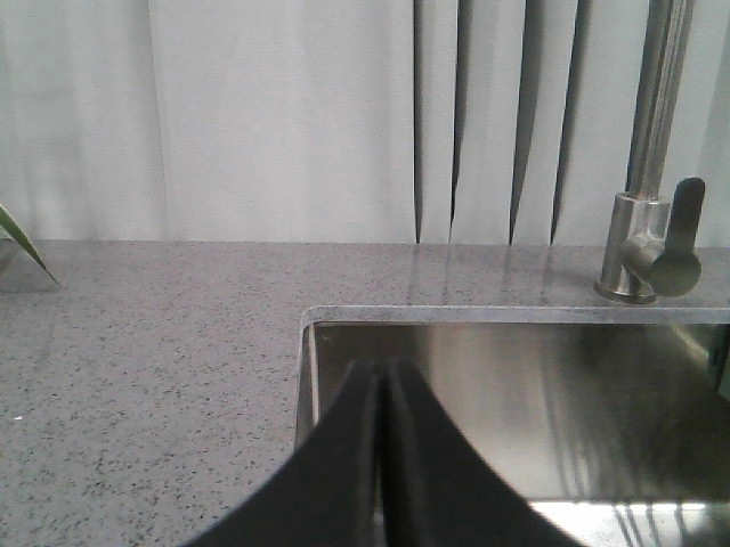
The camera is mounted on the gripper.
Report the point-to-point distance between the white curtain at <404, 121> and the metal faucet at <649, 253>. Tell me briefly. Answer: Estimated: 10.8 in.
